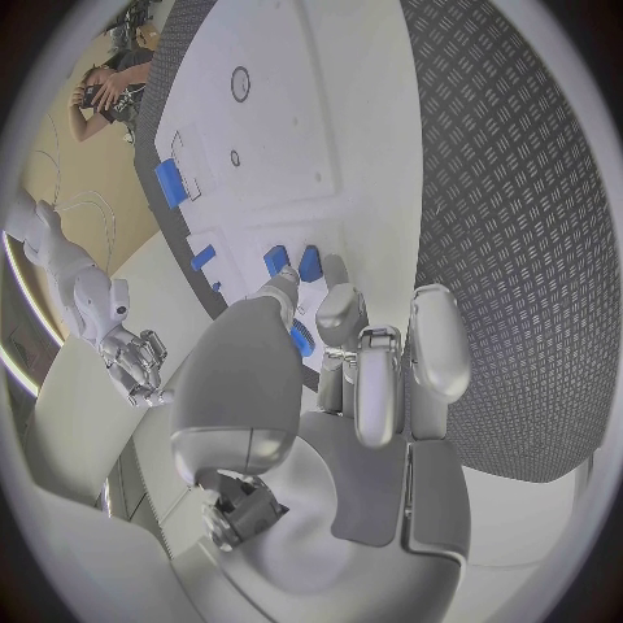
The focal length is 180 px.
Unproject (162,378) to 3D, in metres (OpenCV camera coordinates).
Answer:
(-1.260, 0.431, 1.101)

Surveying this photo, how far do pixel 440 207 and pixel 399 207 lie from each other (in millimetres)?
25

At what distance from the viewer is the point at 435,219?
0.085 m

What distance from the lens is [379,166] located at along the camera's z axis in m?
0.081

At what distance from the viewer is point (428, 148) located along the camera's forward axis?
2.61 inches

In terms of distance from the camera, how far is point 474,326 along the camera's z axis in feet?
0.326

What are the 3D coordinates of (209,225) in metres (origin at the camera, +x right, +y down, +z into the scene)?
(-0.157, -0.105, 0.223)

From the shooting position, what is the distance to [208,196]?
0.612 feet

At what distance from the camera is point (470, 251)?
80 mm

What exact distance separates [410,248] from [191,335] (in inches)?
66.91

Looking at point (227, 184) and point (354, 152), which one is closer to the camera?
point (354, 152)

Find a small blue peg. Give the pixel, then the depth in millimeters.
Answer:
(303, 339), 226 millimeters

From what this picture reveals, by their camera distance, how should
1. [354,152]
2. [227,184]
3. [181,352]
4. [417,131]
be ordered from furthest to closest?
[181,352], [227,184], [354,152], [417,131]

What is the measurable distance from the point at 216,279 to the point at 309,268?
0.837ft

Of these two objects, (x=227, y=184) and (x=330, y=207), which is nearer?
(x=330, y=207)

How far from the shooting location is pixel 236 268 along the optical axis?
0.236 metres

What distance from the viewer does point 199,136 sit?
130 millimetres

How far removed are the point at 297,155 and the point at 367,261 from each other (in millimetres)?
76
